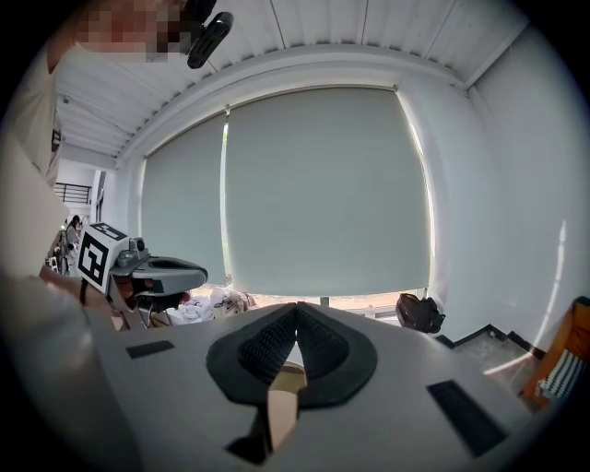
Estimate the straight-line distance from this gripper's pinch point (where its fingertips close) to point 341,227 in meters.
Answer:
0.986

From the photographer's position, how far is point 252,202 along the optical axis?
1.140m

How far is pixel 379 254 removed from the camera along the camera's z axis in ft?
3.213

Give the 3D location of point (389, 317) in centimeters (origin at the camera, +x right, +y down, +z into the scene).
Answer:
(85.5, 75.9, 103.0)

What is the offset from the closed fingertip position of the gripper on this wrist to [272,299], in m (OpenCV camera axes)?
(-0.235, 0.592, 1.213)

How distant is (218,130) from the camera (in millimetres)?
1183

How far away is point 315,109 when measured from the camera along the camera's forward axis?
1004 millimetres

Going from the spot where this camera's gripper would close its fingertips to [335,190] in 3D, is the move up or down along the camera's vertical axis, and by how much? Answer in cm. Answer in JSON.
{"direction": "up", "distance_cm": 39.6}

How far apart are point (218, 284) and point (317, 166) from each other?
1.423m

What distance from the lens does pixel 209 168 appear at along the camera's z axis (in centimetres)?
121.2

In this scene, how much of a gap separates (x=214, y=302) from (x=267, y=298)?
20.10 inches

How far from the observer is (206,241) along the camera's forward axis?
1245 mm

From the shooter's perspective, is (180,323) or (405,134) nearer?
(405,134)

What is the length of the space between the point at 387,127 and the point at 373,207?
0.765 m

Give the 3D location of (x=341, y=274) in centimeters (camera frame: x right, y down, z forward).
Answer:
(35.2, 30.6, 103.7)

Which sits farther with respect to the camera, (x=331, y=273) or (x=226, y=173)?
(x=226, y=173)

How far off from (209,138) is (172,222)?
1059mm

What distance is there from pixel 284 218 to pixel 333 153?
2.173 feet

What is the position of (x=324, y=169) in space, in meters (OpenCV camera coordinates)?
(0.217, -0.519, 1.024)

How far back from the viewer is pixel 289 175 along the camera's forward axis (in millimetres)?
1073

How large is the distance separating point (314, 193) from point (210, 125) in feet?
4.827

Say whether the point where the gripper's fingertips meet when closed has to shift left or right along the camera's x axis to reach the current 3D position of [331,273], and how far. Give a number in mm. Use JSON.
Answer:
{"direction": "right", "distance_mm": 280}

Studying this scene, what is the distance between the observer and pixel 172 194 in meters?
1.327

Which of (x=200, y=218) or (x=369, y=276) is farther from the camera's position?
(x=200, y=218)

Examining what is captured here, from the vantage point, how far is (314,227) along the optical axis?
105.7cm
